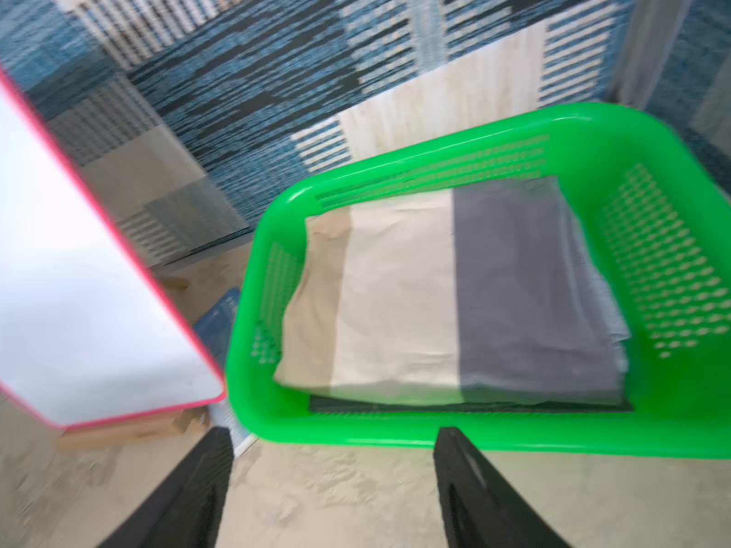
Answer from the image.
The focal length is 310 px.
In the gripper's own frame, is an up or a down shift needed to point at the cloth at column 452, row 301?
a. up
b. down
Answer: b
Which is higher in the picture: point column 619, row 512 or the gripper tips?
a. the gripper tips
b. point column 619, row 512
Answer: a
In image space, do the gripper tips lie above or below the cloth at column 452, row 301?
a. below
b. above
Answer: a
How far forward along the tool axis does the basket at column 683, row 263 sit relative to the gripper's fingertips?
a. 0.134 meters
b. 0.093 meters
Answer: a
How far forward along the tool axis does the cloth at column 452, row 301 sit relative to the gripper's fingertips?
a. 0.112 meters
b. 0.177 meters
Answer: b
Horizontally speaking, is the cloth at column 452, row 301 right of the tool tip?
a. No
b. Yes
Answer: b
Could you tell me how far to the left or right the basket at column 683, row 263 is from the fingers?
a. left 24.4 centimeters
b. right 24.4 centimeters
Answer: b
